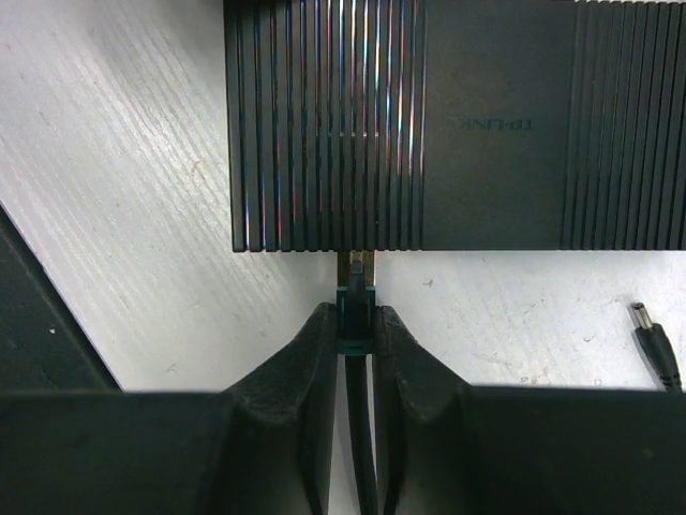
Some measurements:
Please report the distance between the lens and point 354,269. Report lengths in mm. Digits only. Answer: 136
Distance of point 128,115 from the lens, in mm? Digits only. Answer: 143
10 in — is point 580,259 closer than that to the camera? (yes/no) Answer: Yes.
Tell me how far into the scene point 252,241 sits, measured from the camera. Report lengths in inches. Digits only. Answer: 5.0
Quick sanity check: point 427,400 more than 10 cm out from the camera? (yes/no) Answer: No.
